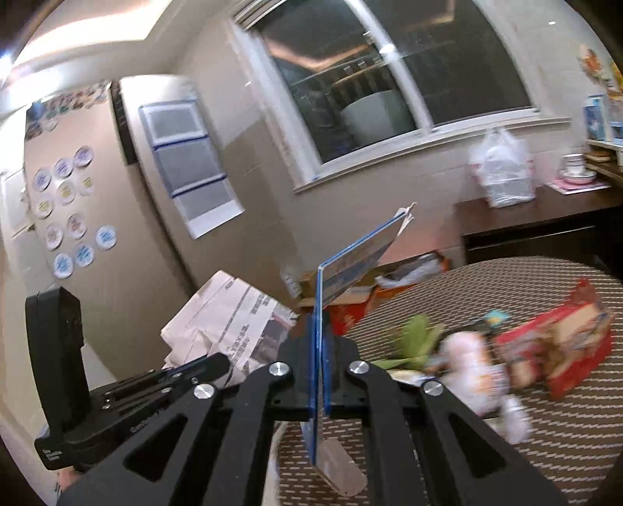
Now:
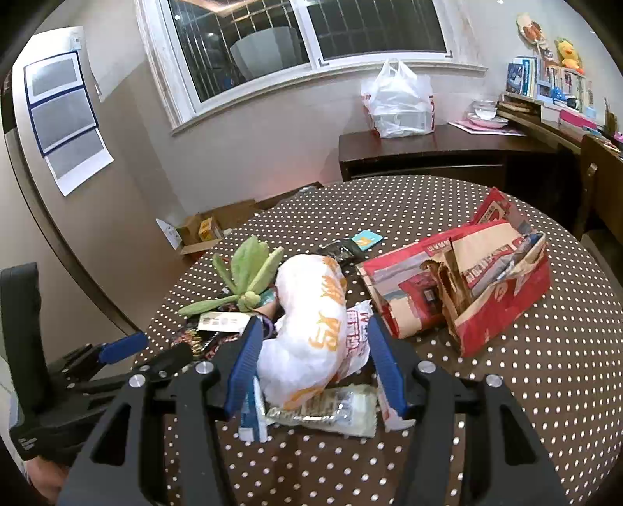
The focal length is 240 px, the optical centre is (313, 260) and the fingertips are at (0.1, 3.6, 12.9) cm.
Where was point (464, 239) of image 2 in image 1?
[561, 322]
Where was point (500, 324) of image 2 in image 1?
[577, 378]
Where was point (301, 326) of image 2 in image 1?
[468, 380]
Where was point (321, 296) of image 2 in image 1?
[479, 361]
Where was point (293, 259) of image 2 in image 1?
[455, 335]
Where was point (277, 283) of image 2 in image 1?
[442, 352]
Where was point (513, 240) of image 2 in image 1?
[590, 319]
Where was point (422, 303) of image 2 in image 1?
[534, 365]
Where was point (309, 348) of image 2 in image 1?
[473, 393]
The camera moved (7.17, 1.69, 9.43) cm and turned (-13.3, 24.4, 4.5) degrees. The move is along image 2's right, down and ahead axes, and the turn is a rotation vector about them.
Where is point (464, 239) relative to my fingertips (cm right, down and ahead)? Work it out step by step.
Same point in image 1: (561, 322)
Lens distortion: too large to triangulate
Depth by eye ~ 15.2 cm
Right of the camera ~ 11.2 cm
Down from the camera ~ -1.5 cm
Offset = (right, down, depth) - fingertips = (11.2, -1.5, 15.2) - (0.1, 3.6, 12.9) = (11.1, -5.1, 2.3) cm
Between the fingers? no
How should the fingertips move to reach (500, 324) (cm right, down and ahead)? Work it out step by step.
Same point in image 1: (577, 378)
Lens distortion: too large to triangulate
Depth by eye ~ 13.5 cm
Right of the camera ~ 14.1 cm
Down from the camera ~ 4.9 cm
Offset = (right, down, depth) - fingertips = (14.1, 4.9, 13.5) - (0.1, 3.6, 12.9) = (14.0, 1.3, 0.6) cm
Between the fingers? no
